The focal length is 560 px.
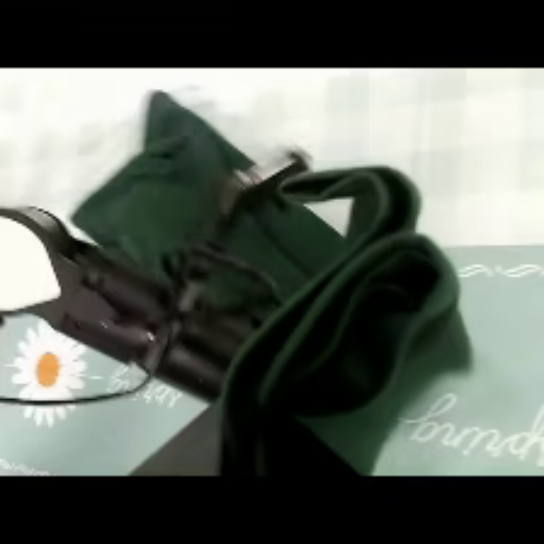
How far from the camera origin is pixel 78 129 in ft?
2.188

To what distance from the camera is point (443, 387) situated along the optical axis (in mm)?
410

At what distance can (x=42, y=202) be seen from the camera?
27.01 inches

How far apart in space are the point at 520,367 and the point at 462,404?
0.047 m

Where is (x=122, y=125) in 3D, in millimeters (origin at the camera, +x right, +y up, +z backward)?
(-128, 200, -629)

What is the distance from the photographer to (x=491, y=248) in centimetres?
41.0

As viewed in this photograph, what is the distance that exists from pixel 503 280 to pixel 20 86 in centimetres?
64.3

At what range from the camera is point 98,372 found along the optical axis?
597 millimetres

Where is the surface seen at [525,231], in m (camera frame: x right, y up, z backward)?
(0.207, 0.050, -0.399)

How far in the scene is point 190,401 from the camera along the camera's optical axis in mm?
530

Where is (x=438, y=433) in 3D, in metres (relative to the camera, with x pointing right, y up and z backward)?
(0.147, -0.096, -0.406)

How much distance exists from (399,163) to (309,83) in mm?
117

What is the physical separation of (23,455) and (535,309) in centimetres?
54.4

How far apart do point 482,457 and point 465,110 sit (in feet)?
0.856

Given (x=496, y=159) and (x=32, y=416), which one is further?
(x=32, y=416)

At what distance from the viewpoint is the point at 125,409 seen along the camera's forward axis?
570mm

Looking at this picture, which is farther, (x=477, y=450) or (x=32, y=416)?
(x=32, y=416)

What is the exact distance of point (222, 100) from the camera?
55.6 centimetres

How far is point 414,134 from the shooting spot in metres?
0.452

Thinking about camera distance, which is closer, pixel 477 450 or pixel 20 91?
pixel 477 450

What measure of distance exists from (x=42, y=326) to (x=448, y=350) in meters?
0.456
